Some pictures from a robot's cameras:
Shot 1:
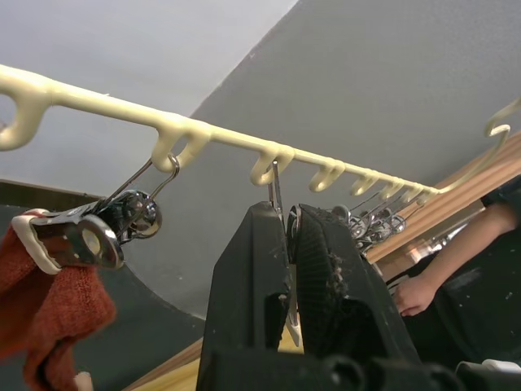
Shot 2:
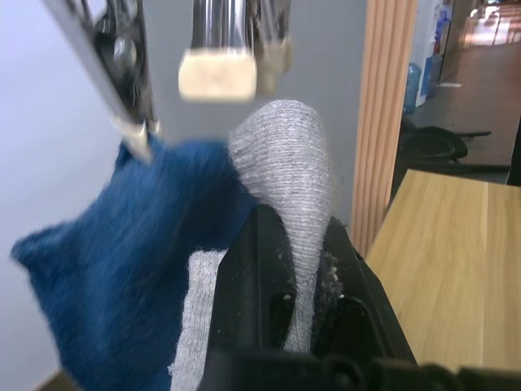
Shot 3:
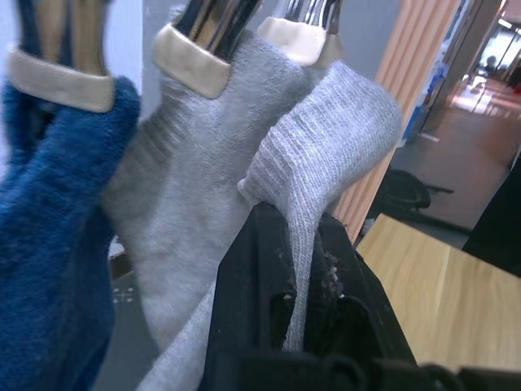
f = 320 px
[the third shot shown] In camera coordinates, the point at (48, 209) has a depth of 8.7 cm.
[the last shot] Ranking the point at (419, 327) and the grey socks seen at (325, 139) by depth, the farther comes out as the point at (419, 327).
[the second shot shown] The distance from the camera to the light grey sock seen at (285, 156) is 7.6 cm.
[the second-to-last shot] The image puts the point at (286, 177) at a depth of 7.5 cm.
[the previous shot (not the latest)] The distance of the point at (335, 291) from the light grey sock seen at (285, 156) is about 3.2 cm.
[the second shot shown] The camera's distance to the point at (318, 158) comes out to 7.7 cm.
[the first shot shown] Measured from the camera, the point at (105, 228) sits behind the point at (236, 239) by 3.9 cm.
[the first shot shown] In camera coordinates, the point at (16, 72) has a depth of 7.8 cm.
